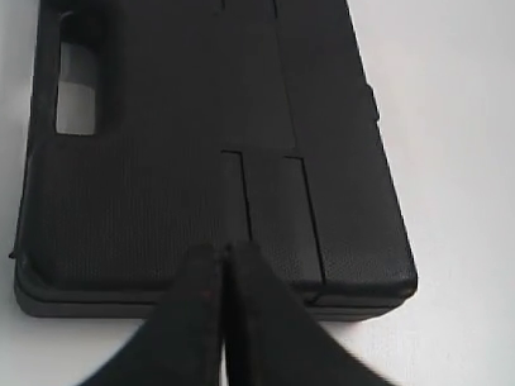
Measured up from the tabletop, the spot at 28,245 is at 52mm.
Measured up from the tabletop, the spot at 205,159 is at 55mm.
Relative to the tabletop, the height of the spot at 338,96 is 54mm.
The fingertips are 224mm off the tabletop.
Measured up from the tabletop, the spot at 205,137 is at 55mm.
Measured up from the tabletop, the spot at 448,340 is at 0mm.
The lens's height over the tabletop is 336mm.
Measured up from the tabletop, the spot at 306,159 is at 55mm.
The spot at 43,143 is 53mm above the tabletop.
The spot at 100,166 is 56mm above the tabletop.
